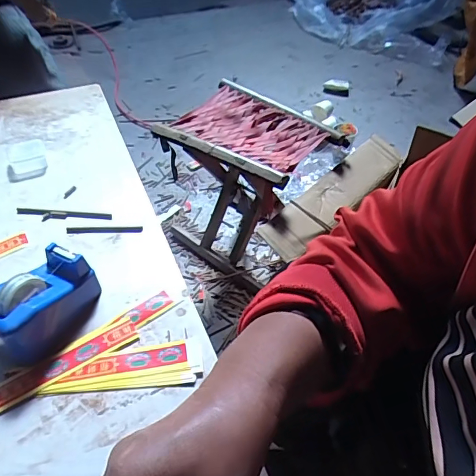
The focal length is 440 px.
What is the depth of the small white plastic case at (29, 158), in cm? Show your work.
Endpoints: (27, 140), (26, 180)
Physical size ≈ 5.4 cm
Apparent size = √((27 - 26)² + (180 - 140)²) = 40 px
Depth = focal length × physical size / apparent size = 440 × 5.4 / 40 = 59.4 cm
